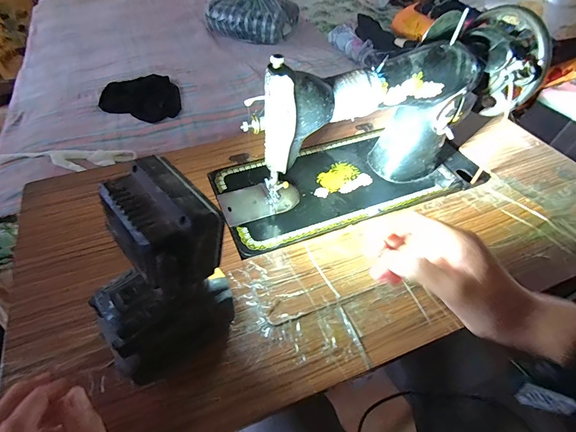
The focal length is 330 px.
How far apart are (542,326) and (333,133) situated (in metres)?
0.420

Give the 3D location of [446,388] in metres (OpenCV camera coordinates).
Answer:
(0.249, 0.275, 0.547)

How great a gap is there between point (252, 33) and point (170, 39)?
1.052 ft

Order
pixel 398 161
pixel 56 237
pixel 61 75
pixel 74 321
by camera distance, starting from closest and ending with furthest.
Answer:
1. pixel 74 321
2. pixel 56 237
3. pixel 398 161
4. pixel 61 75

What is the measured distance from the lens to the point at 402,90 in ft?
1.328

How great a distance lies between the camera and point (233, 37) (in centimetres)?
113.9

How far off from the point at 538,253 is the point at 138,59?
1.161m

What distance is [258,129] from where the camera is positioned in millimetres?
424

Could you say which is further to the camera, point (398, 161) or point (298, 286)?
point (398, 161)

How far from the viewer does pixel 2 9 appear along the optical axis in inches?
58.74

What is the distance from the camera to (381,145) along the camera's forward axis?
52.2 cm

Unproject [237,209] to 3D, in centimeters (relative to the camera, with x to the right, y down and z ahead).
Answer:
(-7.6, -1.0, 47.1)

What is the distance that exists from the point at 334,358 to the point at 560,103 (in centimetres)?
86.0

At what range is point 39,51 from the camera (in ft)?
3.672

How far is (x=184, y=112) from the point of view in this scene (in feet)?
2.704

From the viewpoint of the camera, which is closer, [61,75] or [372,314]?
[372,314]

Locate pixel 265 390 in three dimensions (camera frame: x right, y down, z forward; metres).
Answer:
(-0.023, 0.172, 0.320)

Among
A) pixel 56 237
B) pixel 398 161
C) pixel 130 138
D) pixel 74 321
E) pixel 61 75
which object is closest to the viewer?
pixel 74 321

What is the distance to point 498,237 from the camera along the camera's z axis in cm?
46.9

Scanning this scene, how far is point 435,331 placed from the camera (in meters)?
0.372

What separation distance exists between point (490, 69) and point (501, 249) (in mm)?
230

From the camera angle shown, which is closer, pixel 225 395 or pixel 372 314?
pixel 225 395

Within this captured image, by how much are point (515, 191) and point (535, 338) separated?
30.1 centimetres
